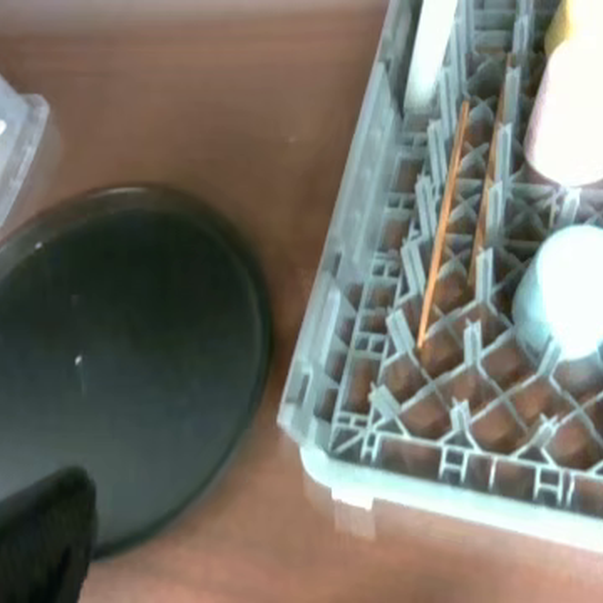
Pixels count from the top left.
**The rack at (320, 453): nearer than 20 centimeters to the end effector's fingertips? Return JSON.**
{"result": false}

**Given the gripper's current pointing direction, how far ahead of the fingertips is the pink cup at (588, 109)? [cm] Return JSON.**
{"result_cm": 31.6}

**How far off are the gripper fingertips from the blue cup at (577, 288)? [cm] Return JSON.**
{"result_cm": 28.1}

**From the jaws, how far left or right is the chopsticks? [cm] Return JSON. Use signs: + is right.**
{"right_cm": 7.7}

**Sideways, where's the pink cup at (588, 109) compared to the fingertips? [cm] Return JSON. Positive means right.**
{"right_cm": 15.9}

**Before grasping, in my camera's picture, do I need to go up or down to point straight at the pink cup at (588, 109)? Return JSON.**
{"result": "up"}

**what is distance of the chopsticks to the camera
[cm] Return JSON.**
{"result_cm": 46.7}

